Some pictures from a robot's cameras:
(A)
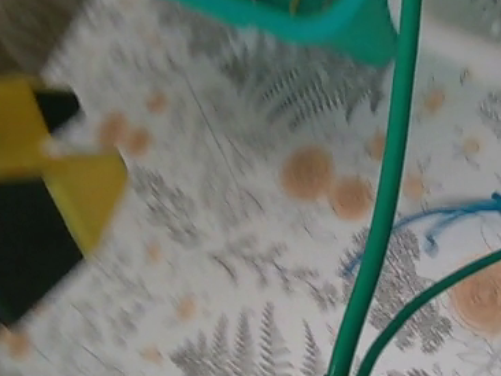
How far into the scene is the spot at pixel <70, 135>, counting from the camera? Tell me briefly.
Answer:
Roughly 21.2 inches from the viewpoint.
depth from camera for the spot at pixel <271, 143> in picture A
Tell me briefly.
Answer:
That's 15.6 inches.
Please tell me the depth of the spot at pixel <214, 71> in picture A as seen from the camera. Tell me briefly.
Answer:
Somewhere near 17.9 inches.
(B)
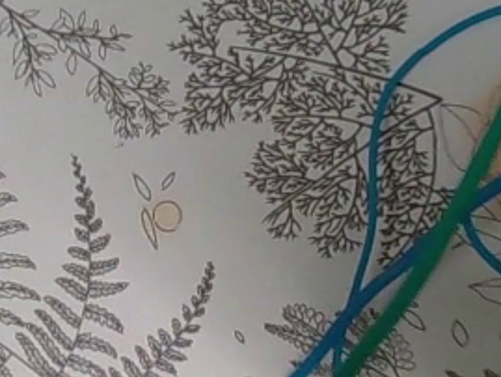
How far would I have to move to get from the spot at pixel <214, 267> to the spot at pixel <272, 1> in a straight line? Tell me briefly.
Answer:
Roughly 2.5 inches in a straight line.
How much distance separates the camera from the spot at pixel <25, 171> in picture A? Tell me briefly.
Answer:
I'd estimate 7.4 inches.
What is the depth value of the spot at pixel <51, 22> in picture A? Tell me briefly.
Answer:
Roughly 26.2 inches.
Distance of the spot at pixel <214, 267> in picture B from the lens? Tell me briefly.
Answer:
Approximately 6.8 inches.
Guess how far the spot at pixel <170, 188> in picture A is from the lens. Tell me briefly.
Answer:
Maybe 17.3 inches.
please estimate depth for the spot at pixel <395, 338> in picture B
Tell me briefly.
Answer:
Somewhere near 6.5 inches.
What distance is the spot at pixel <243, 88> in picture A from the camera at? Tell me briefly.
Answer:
It's 16.9 inches away.
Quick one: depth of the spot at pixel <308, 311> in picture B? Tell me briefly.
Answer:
Looks like 6.6 inches.
